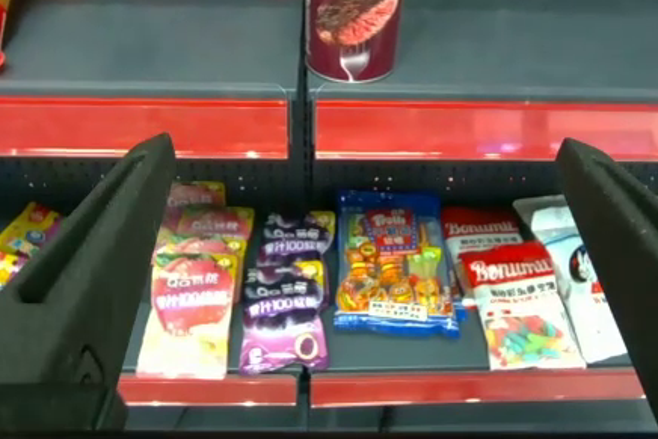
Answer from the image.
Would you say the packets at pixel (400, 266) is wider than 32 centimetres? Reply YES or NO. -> NO
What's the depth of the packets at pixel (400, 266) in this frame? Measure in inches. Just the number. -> 26.9
